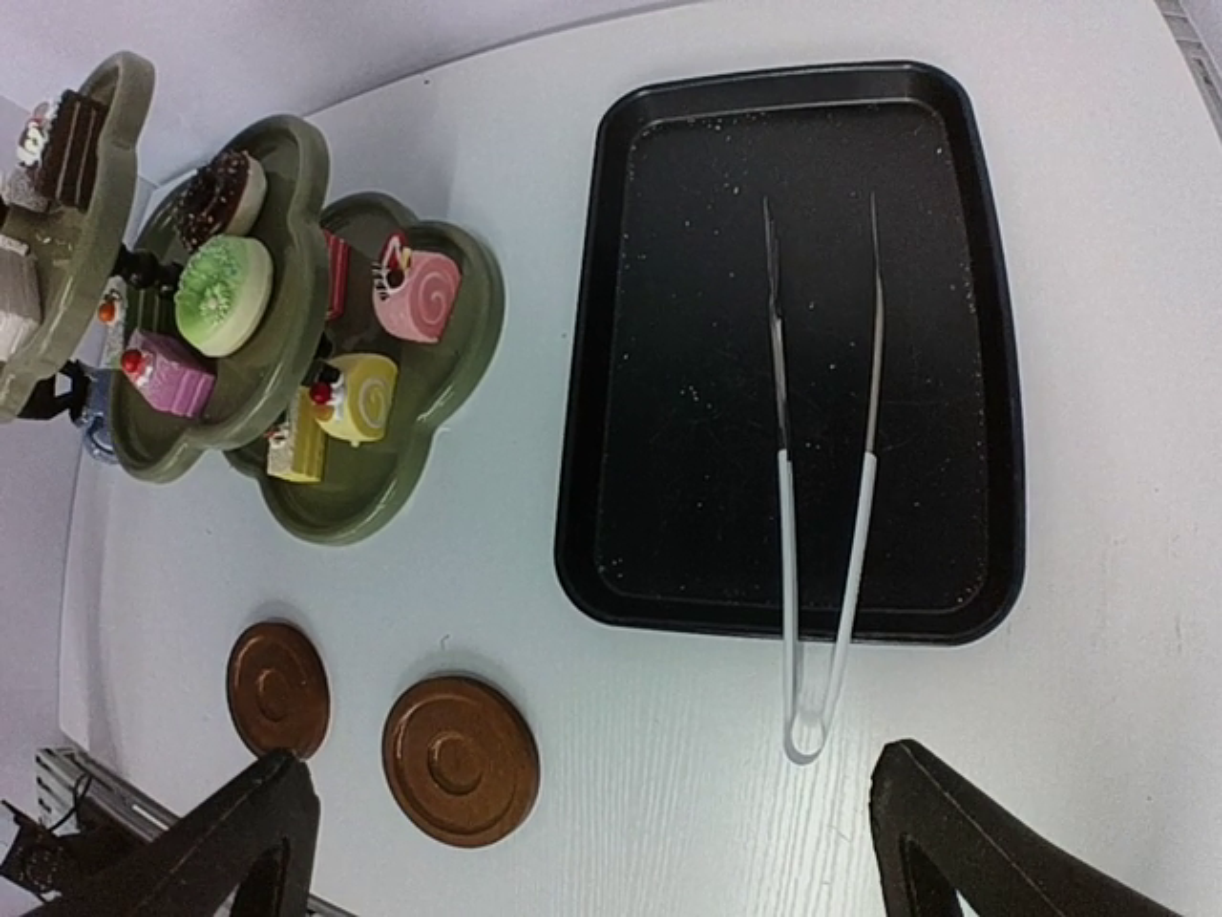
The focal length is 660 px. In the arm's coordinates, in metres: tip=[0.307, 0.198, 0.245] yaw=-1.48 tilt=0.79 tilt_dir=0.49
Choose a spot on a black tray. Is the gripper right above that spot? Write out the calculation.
Black tray: at (686, 344)
Where the gripper would land: (774, 670)
Error right in the picture ≈ -0.037 m
Error up in the picture ≈ 0.182 m
Picture right, in the arm's axes = (cos(yaw), sin(yaw)) = (cos(-1.48), sin(-1.48)) = (0.091, -0.996)
Picture up, in the arm's axes = (-sin(yaw), cos(yaw)) = (0.996, 0.091)
Move = error right * picture right + error up * picture up = -0.037 * (0.091, -0.996) + 0.182 * (0.996, 0.091) = (0.178, 0.053) m
Target = tip + move = (0.307, 0.198) + (0.178, 0.053) = (0.485, 0.251) m
Distance to move = sqrt(0.178^2 + 0.053^2) = 0.186 m
Lined up (within 0.02 m)? 0.186 >= 0.02, so no
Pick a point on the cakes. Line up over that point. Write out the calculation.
Cakes: at (417, 291)
Where the gripper would land: (774, 670)
Error right in the picture ≈ -0.198 m
Error up in the picture ≈ 0.235 m
Picture right, in the arm's axes = (cos(yaw), sin(yaw)) = (cos(-1.48), sin(-1.48)) = (0.091, -0.996)
Picture up, in the arm's axes = (-sin(yaw), cos(yaw)) = (0.996, 0.091)
Move = error right * picture right + error up * picture up = -0.198 * (0.091, -0.996) + 0.235 * (0.996, 0.091) = (0.216, 0.219) m
Target = tip + move = (0.307, 0.198) + (0.216, 0.219) = (0.523, 0.417) m
Distance to move = sqrt(0.216^2 + 0.219^2) = 0.308 m
Lined up to begin with (within 0.02 m)? 0.308 >= 0.02, so no
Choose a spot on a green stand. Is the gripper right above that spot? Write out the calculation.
Green stand: at (482, 316)
Where the gripper would land: (774, 670)
Error right in the picture ≈ -0.166 m
Error up in the picture ≈ 0.222 m
Picture right, in the arm's axes = (cos(yaw), sin(yaw)) = (cos(-1.48), sin(-1.48)) = (0.091, -0.996)
Picture up, in the arm's axes = (-sin(yaw), cos(yaw)) = (0.996, 0.091)
Move = error right * picture right + error up * picture up = -0.166 * (0.091, -0.996) + 0.222 * (0.996, 0.091) = (0.206, 0.186) m
Target = tip + move = (0.307, 0.198) + (0.206, 0.186) = (0.513, 0.384) m
Distance to move = sqrt(0.206^2 + 0.186^2) = 0.278 m
Lined up (within 0.02 m)? 0.278 >= 0.02, so no
